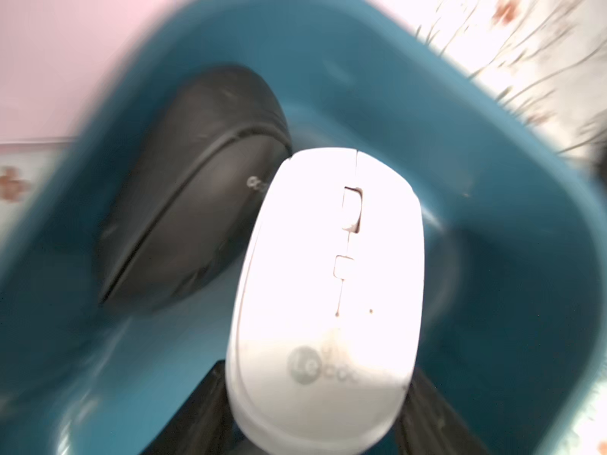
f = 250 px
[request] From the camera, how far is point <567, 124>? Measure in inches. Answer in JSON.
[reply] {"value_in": 5.4}
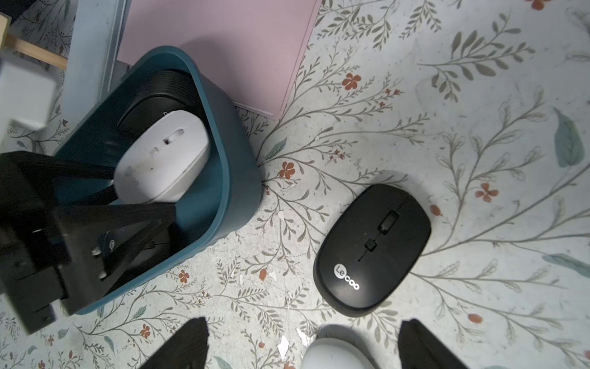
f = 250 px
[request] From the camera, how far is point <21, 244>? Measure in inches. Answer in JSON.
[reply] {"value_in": 5.5}
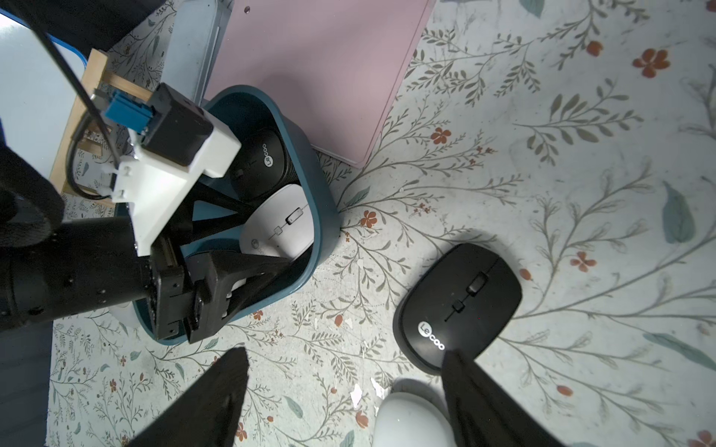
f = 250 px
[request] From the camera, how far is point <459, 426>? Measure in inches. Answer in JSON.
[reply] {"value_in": 3.3}
